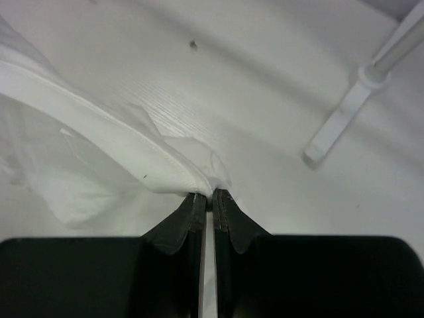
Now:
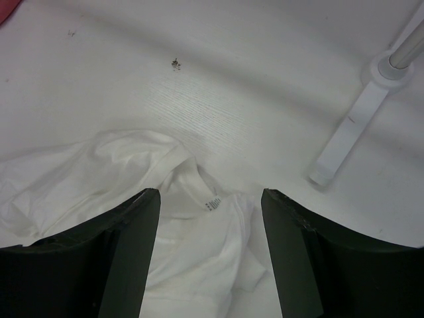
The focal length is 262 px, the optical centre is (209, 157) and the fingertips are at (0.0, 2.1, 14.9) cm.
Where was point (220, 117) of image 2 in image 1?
[230, 96]
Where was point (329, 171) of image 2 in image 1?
[321, 151]
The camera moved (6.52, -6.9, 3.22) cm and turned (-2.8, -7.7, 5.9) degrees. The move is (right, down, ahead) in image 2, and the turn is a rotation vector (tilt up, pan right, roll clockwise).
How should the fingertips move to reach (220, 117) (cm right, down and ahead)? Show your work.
Same point in image 1: (230, 96)
Lens distortion: small
With the camera's turn undone = (230, 96) rotated by (2.8, 7.7, -5.9) degrees = (259, 77)
Parallax in y = 77 - 117 = -40 px
Pixels from centre = 77 - 157 = -80 px
Depth = (focal length × move down - pixels from centre × move ahead) / parallax = (262 × (-6.9) - (-80) × 3.22) / (-40) = (-1807.8 - (-257.6)) / (-40) = -1550.2 / (-40) = 38.8 cm
Right of the camera = (x - centre x) × depth / focal length = (220 - 209) × 38.8 / 262 = 1.6 cm
Down from the camera = (y - centre y) × depth / focal length = (117 - 157) × 38.8 / 262 = -5.9 cm
From the fingertips = (right, down, depth) - fingertips = (1.6, -5.9, 38.8) - (0.0, 2.1, 14.9) = (1.6, -8.0, 23.9) cm
If I closed now, would that point be between the fingertips? no
